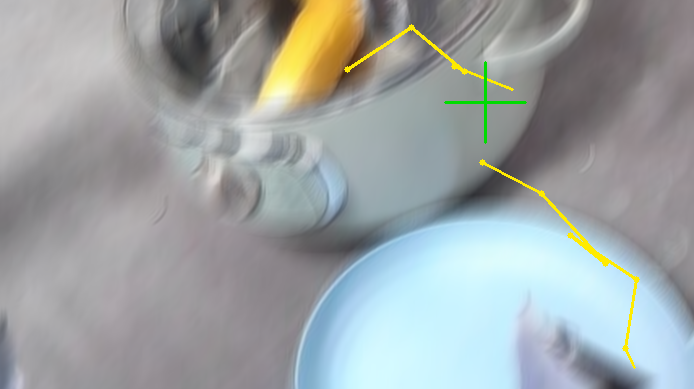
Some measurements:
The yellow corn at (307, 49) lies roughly 0.354 meters from the fingertips.
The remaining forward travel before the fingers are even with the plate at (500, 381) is 0.210 meters.
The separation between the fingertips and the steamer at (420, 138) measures 0.270 meters.
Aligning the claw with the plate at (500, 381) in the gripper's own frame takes 0.122 meters to the right and 0.157 meters down.
